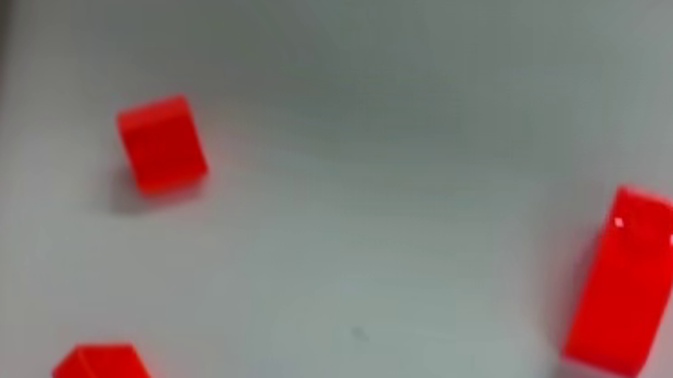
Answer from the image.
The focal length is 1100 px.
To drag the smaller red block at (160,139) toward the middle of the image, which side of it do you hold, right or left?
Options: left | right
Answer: right
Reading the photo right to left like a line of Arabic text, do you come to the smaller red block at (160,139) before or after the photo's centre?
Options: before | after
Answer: after
